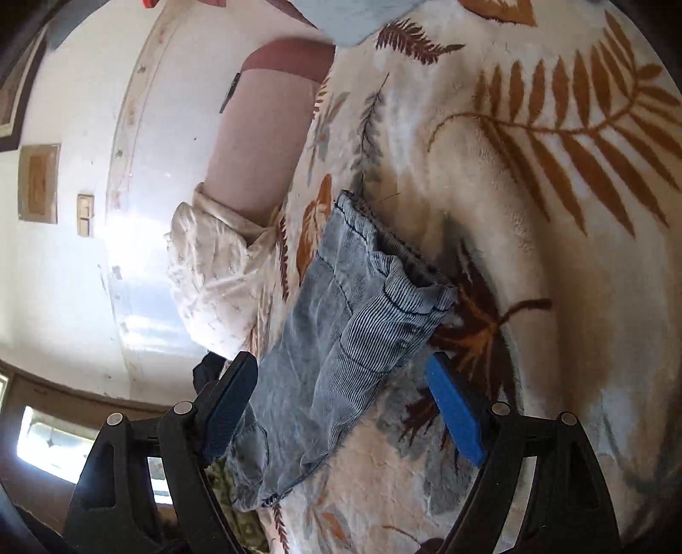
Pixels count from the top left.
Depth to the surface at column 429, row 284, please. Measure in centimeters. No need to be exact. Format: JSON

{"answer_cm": 13}

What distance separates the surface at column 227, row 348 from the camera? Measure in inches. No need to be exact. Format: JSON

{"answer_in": 24}

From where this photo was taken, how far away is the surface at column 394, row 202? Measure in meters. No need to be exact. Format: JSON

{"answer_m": 0.19}

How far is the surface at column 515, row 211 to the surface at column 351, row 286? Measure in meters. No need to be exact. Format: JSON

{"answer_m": 0.13}

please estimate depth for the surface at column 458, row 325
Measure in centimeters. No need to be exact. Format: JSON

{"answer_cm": 13}

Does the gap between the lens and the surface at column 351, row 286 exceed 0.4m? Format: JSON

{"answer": false}

